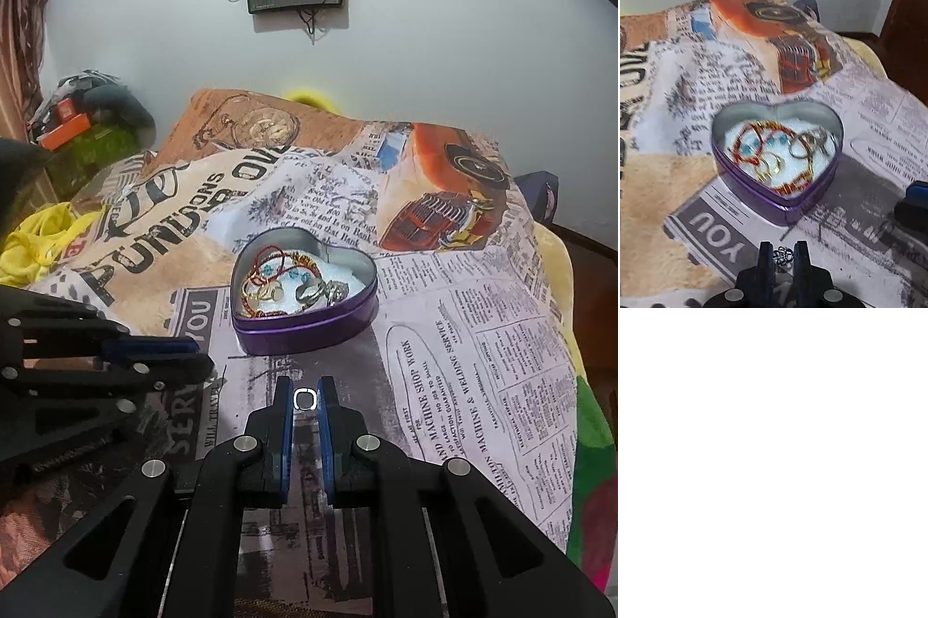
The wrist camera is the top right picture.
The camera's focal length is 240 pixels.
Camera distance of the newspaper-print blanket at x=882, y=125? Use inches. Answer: 9
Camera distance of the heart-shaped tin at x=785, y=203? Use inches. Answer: 6
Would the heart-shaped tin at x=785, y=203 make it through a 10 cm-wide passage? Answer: Yep.
